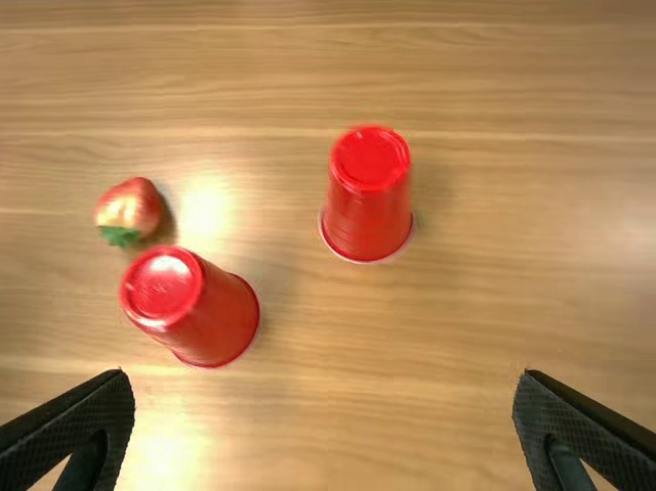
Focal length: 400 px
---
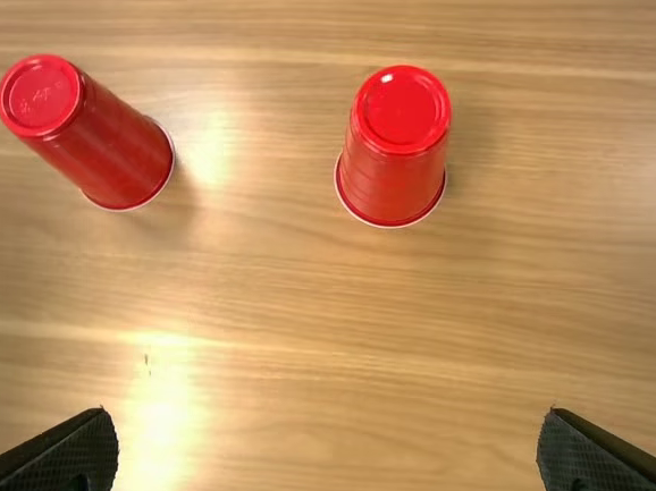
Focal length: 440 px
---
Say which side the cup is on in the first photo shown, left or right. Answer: left
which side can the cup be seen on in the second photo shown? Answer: left
